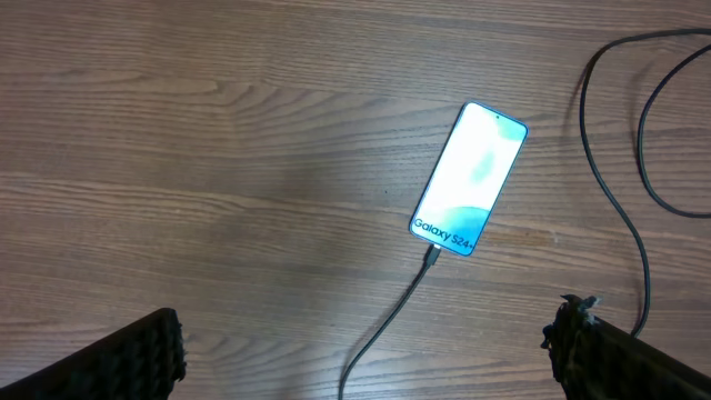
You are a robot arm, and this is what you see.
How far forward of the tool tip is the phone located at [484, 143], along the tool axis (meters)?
0.307 m

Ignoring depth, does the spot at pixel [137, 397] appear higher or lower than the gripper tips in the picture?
lower

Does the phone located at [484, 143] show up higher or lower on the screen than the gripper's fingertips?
higher

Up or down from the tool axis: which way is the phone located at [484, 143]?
down

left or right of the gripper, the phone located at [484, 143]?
right

